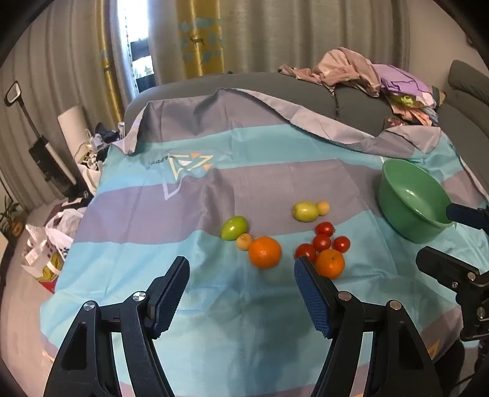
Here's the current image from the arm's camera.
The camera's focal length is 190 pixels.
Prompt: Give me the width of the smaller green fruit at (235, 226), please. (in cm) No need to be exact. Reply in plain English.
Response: From the image, the width of the smaller green fruit at (235, 226) is estimated at 3 centimeters.

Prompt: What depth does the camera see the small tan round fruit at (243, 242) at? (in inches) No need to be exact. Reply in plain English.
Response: The range from the camera to the small tan round fruit at (243, 242) is 11 inches.

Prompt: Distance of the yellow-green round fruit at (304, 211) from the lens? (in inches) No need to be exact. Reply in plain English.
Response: The yellow-green round fruit at (304, 211) lies at roughly 12 inches from the camera.

